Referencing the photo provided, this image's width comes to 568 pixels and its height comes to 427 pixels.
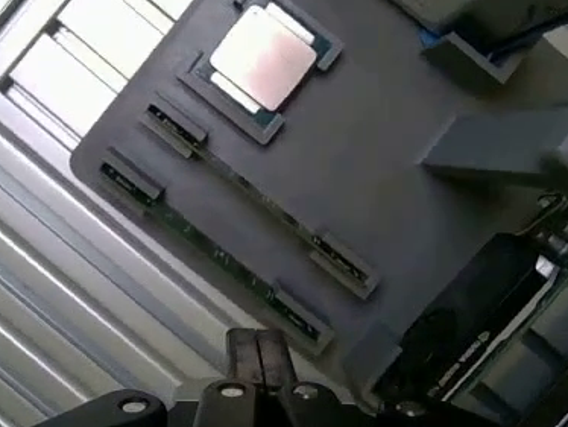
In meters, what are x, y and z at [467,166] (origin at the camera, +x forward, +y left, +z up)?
(0.266, -0.077, 0.021)

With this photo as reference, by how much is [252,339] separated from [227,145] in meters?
0.174

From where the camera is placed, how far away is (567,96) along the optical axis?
1.073 feet

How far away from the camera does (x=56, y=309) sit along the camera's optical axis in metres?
0.316

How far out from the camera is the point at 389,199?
1.053 ft

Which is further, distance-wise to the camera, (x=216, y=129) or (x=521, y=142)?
(x=216, y=129)

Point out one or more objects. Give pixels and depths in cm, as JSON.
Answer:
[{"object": "grey holder", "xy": [375, 148], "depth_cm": 31.8}, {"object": "ram", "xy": [231, 249], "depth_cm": 31.6}, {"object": "square silver processor", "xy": [257, 61], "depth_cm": 29.4}]

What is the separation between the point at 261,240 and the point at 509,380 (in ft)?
0.516

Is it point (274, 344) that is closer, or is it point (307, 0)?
point (274, 344)

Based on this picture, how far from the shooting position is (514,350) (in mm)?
347

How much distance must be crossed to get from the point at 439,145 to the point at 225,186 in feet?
0.366

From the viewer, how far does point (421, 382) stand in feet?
0.865

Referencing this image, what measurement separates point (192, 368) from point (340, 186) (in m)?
0.126

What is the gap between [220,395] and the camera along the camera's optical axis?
111 mm

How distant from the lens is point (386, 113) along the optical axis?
316mm

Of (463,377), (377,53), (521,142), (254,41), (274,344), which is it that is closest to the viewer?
(274,344)

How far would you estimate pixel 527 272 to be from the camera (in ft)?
0.835

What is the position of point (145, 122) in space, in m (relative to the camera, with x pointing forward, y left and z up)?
(0.281, 0.067, 0.044)
